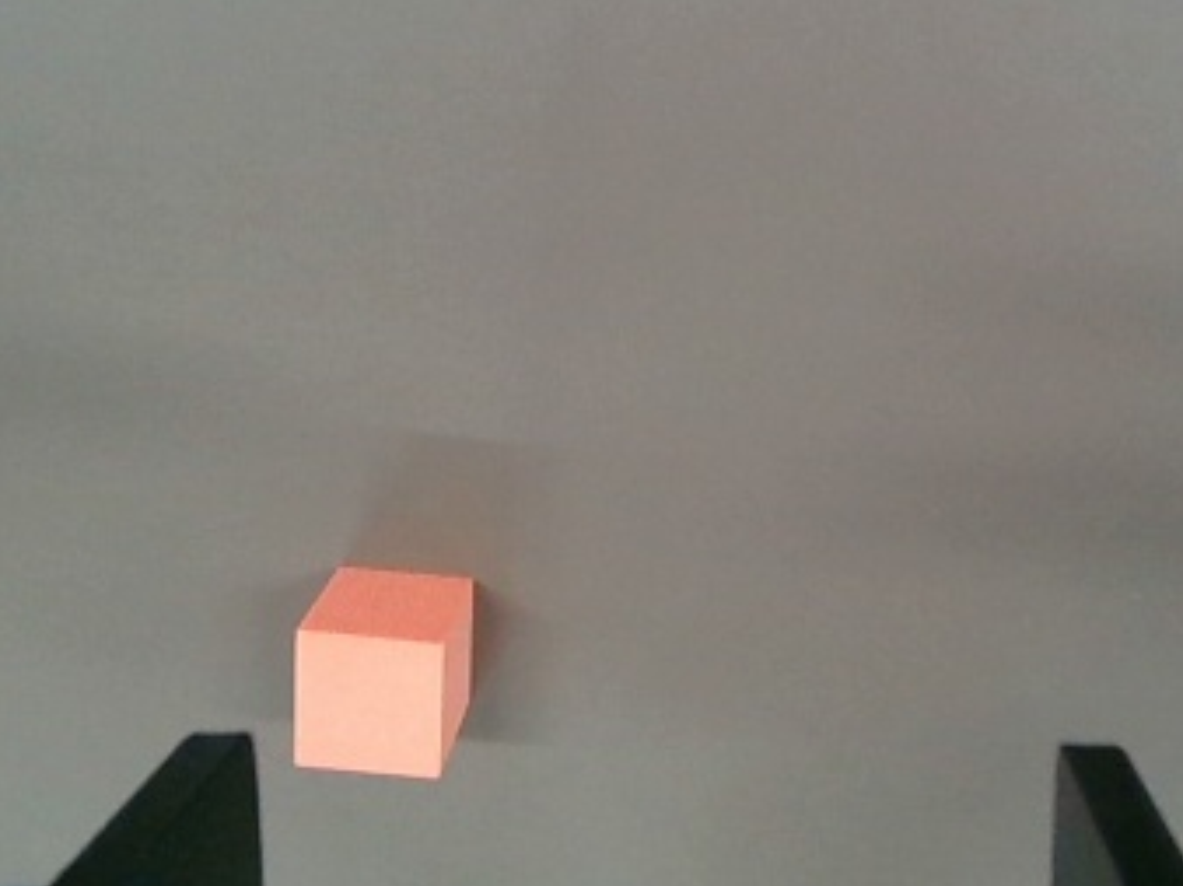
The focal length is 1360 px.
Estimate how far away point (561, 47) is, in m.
0.540
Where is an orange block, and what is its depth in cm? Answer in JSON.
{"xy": [386, 635], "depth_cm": 54.8}
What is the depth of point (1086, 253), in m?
0.561
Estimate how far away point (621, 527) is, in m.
0.591
